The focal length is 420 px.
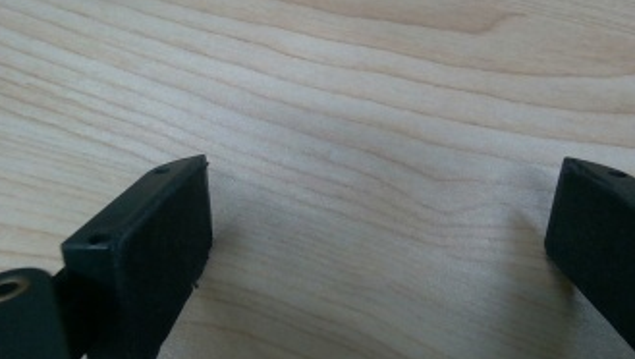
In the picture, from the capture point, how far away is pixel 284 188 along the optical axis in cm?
11.0

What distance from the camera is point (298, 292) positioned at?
9.9cm

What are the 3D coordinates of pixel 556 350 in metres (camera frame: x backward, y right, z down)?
(-0.090, 0.053, 0.037)

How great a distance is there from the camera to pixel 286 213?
0.351 ft

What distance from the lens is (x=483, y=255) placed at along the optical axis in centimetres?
10.0

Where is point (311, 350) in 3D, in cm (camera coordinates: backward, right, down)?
(-9.3, -0.1, 3.7)

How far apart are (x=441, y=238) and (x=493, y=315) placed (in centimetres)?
2.1

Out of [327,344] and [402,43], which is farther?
[402,43]

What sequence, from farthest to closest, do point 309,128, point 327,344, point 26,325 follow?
point 309,128 → point 327,344 → point 26,325

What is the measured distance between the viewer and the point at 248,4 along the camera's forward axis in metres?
0.138

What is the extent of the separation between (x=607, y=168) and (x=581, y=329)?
3.8cm

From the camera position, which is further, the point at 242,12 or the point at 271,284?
the point at 242,12

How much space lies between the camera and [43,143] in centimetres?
11.9

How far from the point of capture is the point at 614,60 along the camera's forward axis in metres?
0.123

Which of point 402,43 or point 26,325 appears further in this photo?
point 402,43

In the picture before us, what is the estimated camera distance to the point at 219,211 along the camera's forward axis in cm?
10.8

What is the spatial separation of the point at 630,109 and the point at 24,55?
0.184m

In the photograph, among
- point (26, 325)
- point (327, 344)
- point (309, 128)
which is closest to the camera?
point (26, 325)

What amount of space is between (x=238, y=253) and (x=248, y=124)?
0.037 meters

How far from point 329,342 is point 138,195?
5.1 cm

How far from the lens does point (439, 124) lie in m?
0.116

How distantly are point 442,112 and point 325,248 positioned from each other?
51 millimetres

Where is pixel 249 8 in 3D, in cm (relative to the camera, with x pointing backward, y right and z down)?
(-13.8, -2.2, -5.7)
